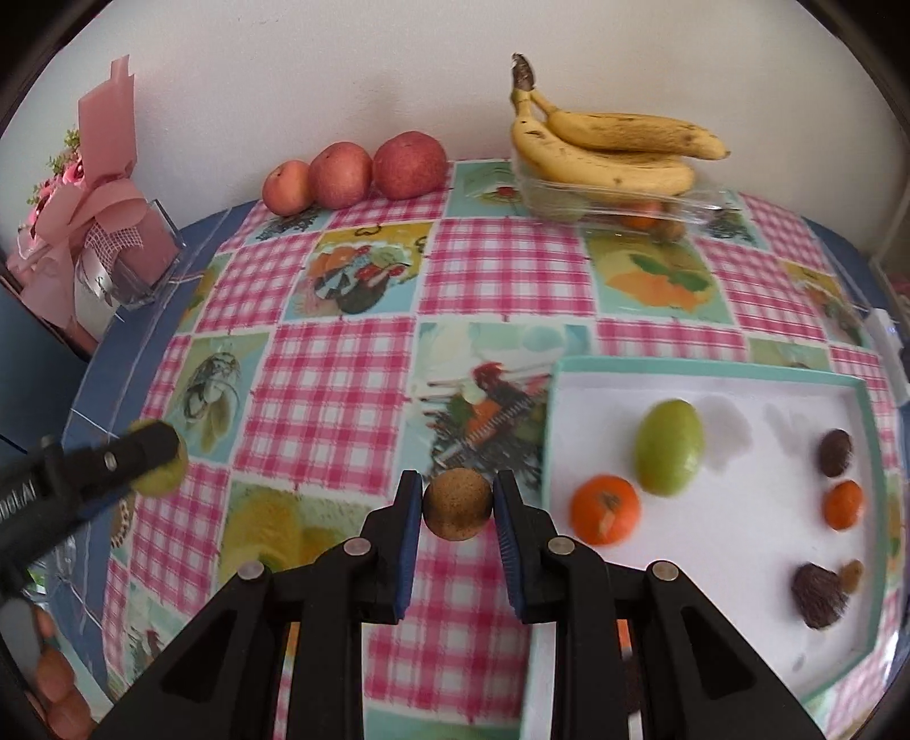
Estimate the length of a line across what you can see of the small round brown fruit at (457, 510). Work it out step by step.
Real size ≈ 2.6 cm
Opposite edges: (457, 468), (457, 541)
Size in pixels = 541 − 468 = 73 px
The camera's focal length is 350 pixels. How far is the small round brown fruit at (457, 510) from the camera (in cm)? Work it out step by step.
Depth = focal length × real size ÷ size in pixels = 350 × 2.6 ÷ 73 = 12.5 cm
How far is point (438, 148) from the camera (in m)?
0.289
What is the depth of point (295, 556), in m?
0.179
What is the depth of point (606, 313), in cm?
21.7
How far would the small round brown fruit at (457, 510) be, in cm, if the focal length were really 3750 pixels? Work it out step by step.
Depth = focal length × real size ÷ size in pixels = 3750 × 2.6 ÷ 73 = 133.6 cm
